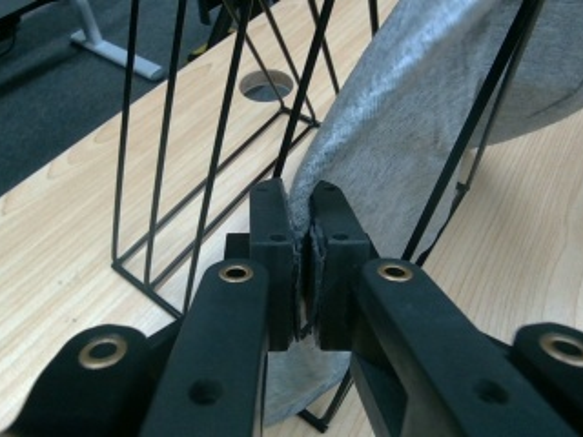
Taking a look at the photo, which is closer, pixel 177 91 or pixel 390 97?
pixel 390 97

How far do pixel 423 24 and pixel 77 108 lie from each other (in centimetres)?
150.7

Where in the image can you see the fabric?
(427, 110)

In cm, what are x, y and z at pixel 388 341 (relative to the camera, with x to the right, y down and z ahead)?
(1.6, 2.0, 6.5)

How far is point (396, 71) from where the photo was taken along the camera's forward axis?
3.96 inches

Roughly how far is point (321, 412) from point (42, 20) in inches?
83.28

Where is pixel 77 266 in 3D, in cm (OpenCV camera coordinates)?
(-14.0, 3.2, 24.9)

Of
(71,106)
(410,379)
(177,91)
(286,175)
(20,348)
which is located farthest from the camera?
(71,106)

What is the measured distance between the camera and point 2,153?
1203 millimetres

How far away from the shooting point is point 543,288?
0.807 ft

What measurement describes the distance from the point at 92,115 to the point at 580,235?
141.0 centimetres

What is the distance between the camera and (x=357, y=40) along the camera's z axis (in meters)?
0.41

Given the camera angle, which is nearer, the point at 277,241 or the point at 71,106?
the point at 277,241

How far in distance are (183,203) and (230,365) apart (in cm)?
23.8

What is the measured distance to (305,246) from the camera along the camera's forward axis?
0.325 ft

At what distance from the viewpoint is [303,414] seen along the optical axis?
199 mm

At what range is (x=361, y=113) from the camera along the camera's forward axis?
0.338 feet

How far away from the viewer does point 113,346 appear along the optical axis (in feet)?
0.19
